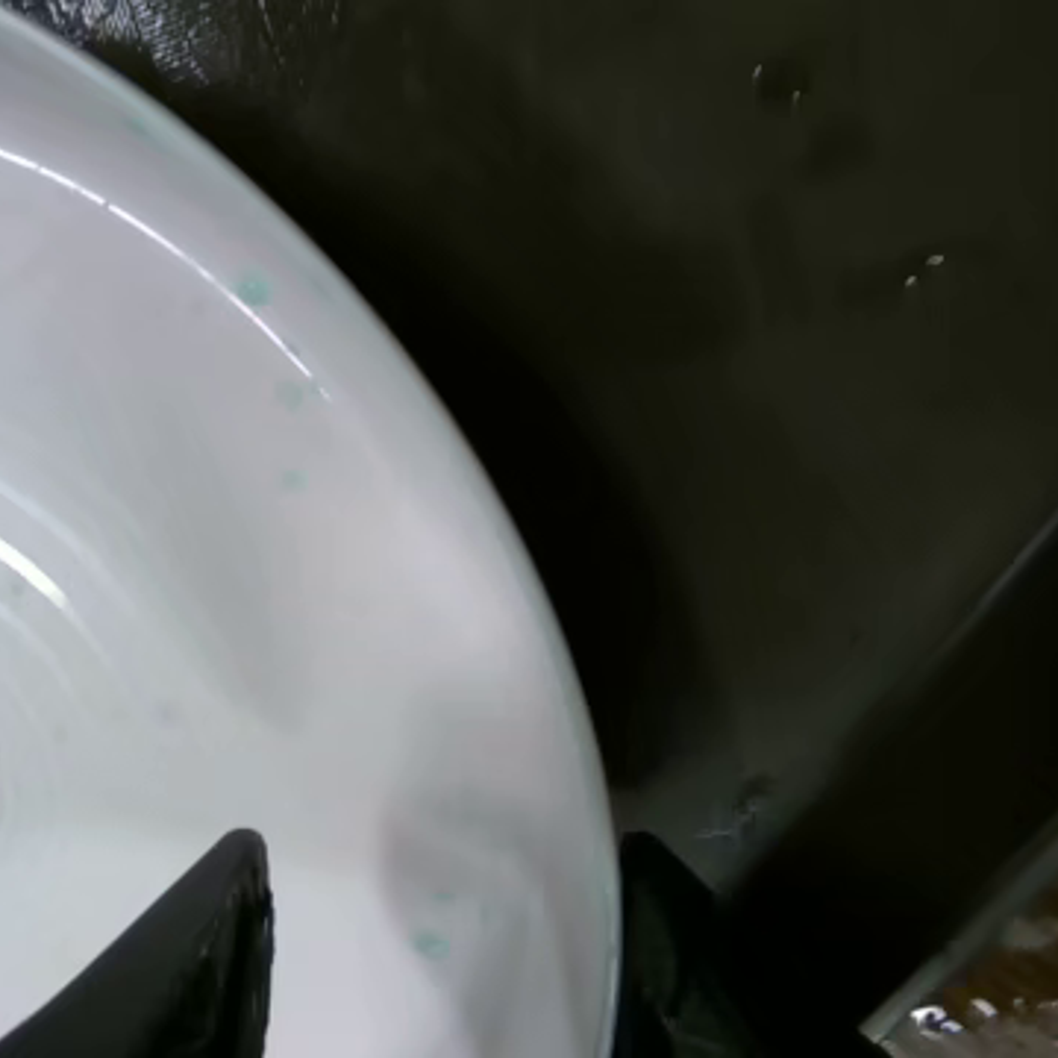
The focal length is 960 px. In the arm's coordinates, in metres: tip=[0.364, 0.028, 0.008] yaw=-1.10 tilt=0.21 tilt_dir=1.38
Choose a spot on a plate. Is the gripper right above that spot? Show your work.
Plate: pixel (95, 589)
Spot straight below the gripper: (448, 840)
Offset right in the picture ≈ -0.040 m
Offset up in the picture ≈ 0.024 m
Picture right, in the arm's axes = (cos(yaw), sin(yaw)) = (cos(-1.10), sin(-1.10)) = (0.454, -0.891)
Picture up, in the arm's axes = (-sin(yaw), cos(yaw)) = (0.891, 0.454)
Move = offset right × picture right + offset up × picture up = -0.040 × (0.454, -0.891) + 0.024 × (0.891, 0.454) = (0.003, 0.047) m
Target = tip + move = (0.364, 0.028) + (0.003, 0.047) = (0.367, 0.075) m
Length of the move = √(0.003² + 0.047²) = 0.047 m
Lined up (within 0.02 m)? 0.047 ≥ 0.02, so no
